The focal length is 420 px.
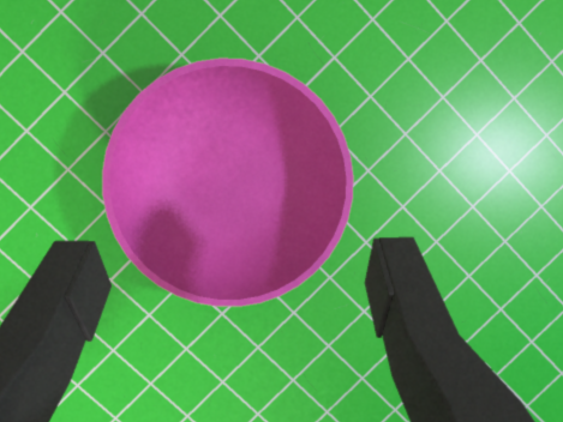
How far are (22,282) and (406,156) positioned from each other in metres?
0.195

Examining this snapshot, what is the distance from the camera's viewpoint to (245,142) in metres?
0.196

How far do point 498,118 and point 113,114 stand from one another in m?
0.186

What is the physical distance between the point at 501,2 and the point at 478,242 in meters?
0.117

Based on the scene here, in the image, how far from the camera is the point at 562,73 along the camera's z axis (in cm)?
20.6

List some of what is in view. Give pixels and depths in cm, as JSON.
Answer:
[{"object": "bowl", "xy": [227, 182], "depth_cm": 19.9}]

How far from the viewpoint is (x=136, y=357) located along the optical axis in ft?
0.699

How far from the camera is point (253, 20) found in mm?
192

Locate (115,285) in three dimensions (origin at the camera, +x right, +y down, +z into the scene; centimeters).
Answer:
(-8.1, 3.6, 20.7)

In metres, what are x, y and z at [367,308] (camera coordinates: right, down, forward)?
(0.044, 0.049, 0.218)

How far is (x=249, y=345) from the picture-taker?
21.6 centimetres

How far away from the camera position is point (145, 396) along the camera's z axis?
0.217 m

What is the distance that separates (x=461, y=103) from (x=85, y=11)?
0.182 metres

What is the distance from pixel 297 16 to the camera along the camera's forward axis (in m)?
0.193

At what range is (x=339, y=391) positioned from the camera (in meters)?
0.224
